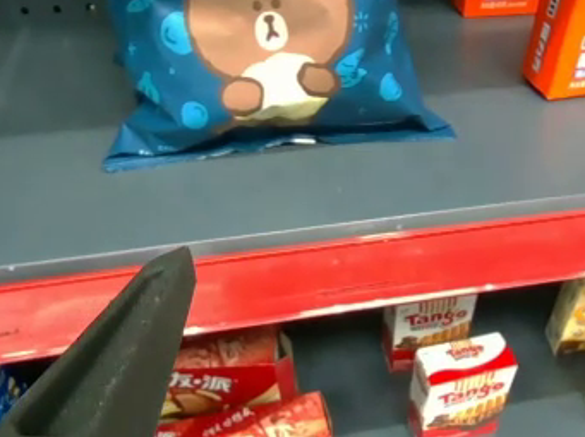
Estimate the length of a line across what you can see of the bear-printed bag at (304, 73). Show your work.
Physical size: about 16.7 cm
Edges: (131, 73), (414, 73)
Apparent size = 414 - 131 = 283 px
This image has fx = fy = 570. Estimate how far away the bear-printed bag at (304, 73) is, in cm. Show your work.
Distance from the camera = focal length * physical size / apparent size = 570 * 16.7 / 283 = 33.6 cm
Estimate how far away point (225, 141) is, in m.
0.356
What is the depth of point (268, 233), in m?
0.310
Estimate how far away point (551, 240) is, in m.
0.347
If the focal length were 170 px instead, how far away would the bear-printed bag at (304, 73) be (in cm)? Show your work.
Distance from the camera = focal length * physical size / apparent size = 170 * 16.7 / 283 = 10.0 cm
